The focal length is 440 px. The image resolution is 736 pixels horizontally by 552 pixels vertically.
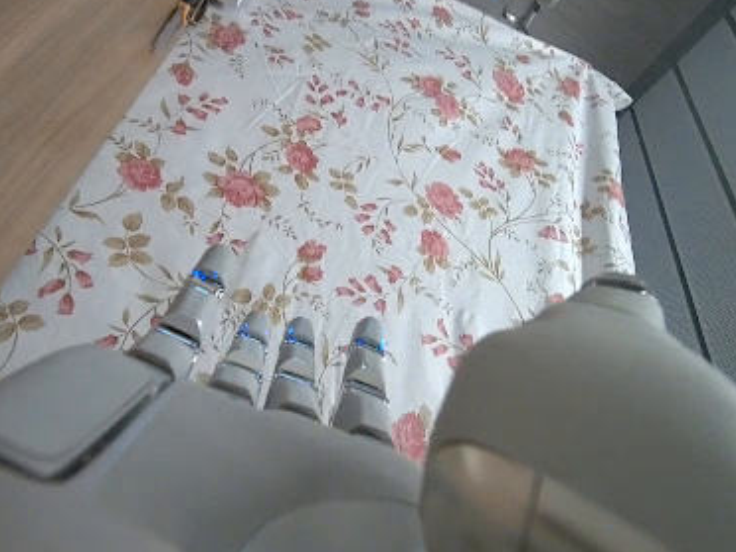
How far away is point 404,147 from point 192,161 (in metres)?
0.304

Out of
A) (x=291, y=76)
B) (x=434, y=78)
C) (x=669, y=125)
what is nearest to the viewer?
(x=291, y=76)

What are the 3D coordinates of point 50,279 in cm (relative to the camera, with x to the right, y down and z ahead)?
(-29.1, 0.3, 36.4)

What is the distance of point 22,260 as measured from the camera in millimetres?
363

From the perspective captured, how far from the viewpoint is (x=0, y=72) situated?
29.4cm

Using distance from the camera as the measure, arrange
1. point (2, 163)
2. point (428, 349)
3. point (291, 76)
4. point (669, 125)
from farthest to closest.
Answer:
point (669, 125)
point (291, 76)
point (428, 349)
point (2, 163)

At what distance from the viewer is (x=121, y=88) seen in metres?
0.461

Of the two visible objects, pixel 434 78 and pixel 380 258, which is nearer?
pixel 380 258

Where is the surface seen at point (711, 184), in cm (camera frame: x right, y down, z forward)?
(99.3, -24.0, 147.7)

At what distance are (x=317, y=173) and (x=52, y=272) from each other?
32.1 cm

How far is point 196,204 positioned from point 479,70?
0.587 m

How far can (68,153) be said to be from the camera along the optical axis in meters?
0.395

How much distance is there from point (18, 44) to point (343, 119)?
0.400 meters

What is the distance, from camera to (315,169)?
1.861ft

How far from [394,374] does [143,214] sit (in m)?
0.310

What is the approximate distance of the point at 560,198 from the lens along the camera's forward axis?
74.3 cm

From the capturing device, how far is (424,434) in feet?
1.506

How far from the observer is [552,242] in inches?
27.00

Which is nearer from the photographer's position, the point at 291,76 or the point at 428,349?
the point at 428,349

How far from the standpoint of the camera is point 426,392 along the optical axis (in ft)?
1.582

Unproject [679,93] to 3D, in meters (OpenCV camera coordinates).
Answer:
(1.031, -0.560, 1.695)

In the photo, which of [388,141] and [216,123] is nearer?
[216,123]

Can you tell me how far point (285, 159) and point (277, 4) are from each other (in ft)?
0.987
